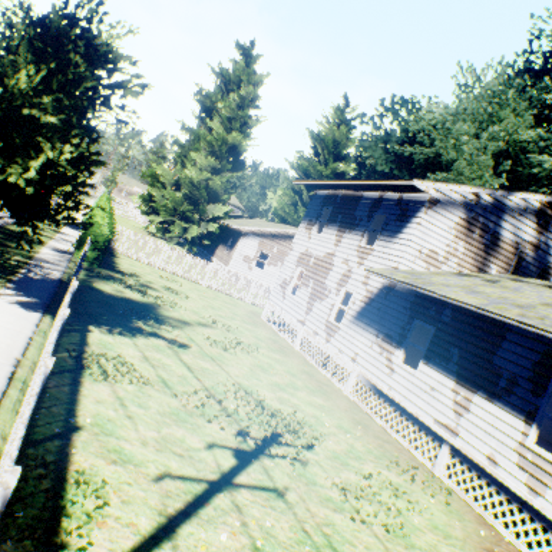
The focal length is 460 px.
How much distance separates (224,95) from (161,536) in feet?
168

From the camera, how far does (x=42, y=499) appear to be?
18.4 feet

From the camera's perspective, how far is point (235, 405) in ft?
37.4

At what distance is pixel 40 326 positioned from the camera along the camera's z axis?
414 inches

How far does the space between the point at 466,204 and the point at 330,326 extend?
7340mm

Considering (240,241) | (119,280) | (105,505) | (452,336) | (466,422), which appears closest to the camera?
(105,505)

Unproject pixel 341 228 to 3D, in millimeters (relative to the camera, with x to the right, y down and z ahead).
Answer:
(3159, -2336, 21867)

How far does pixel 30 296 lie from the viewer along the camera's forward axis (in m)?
12.3

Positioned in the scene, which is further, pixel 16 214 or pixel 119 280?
pixel 119 280

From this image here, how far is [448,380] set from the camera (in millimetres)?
13374

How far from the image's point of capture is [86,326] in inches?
482

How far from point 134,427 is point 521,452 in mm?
8590

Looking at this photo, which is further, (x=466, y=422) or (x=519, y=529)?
(x=466, y=422)

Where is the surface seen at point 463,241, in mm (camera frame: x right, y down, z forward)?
(7301, -1400, 17854)

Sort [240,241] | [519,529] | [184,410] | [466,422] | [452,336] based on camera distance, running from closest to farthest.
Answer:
[184,410]
[519,529]
[466,422]
[452,336]
[240,241]

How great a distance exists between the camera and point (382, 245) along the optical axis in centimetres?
1848

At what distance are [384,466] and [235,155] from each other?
36381 millimetres

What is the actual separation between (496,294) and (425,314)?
2295mm

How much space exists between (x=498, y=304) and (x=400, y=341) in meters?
4.14

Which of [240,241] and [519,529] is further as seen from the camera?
[240,241]

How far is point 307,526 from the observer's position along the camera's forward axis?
760cm

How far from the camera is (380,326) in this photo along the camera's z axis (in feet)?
55.2

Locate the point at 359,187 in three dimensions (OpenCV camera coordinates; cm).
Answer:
(380, -412, 2069)
